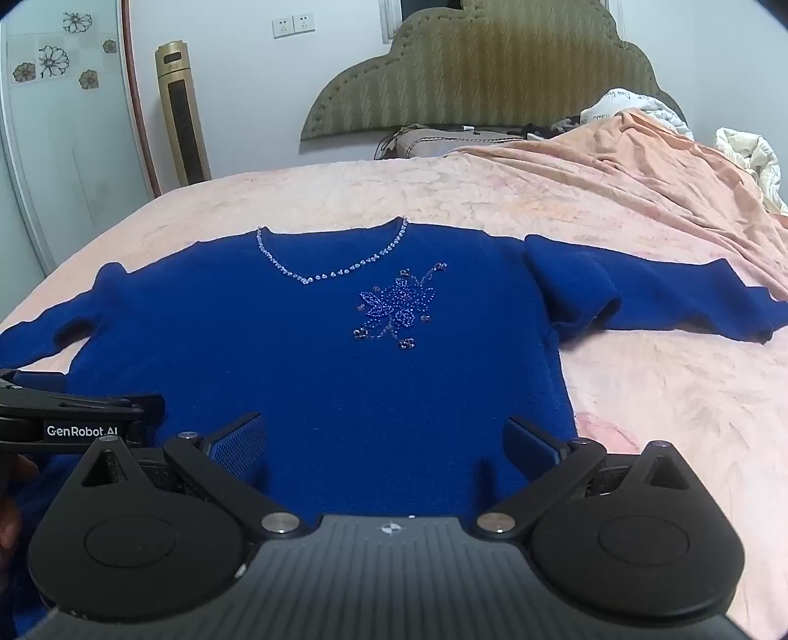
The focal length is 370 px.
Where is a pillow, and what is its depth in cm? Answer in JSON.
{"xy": [424, 141], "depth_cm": 107.7}
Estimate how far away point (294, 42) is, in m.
1.12
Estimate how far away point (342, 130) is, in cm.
134.4
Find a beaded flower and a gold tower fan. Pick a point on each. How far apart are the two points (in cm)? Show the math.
Beaded flower: pixel (394, 308), depth ≈ 28.0 cm
Gold tower fan: pixel (182, 113), depth ≈ 102.3 cm
Offset across the image ≈ 109.2 cm
Depth offset = 102.3 - 28.0 = 74.3 cm
Total distance = sqrt(offset across the image^2 + depth offset^2) = sqrt(109.2^2 + 74.3^2) = 132.1 cm
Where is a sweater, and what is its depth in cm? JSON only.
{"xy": [320, 355], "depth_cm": 24.2}
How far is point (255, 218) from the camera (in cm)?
49.1
